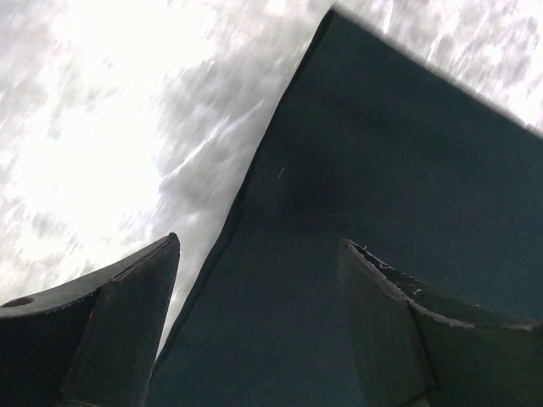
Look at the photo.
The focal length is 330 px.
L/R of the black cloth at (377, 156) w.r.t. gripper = Right
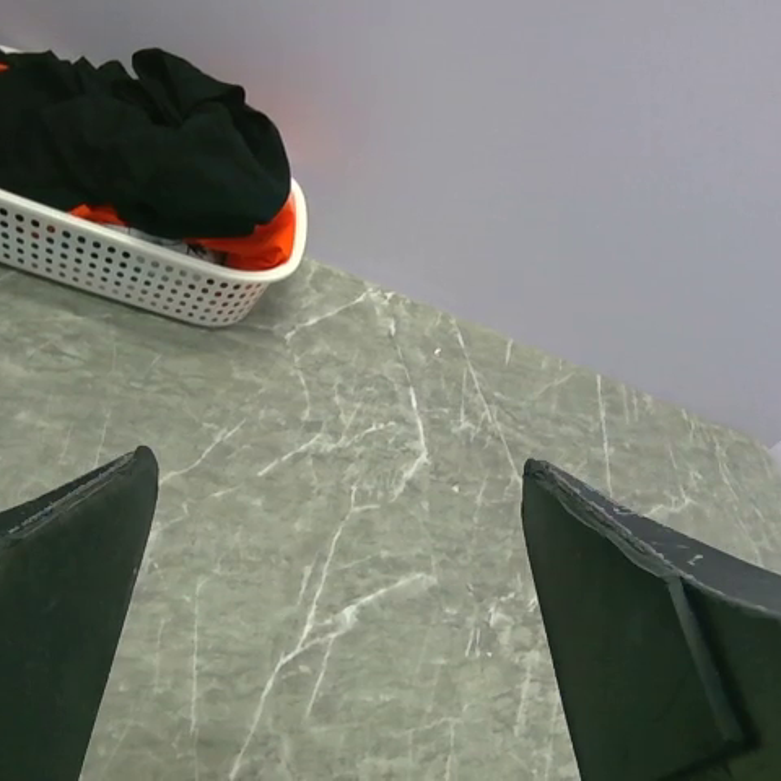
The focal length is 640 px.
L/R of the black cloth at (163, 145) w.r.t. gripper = Left
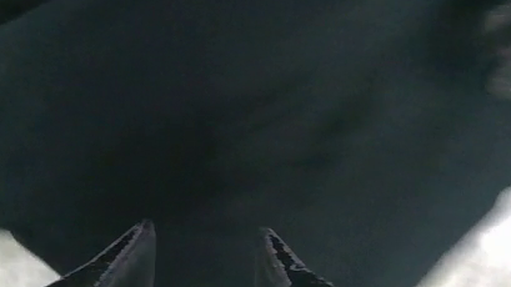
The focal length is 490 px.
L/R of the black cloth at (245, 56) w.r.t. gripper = Right
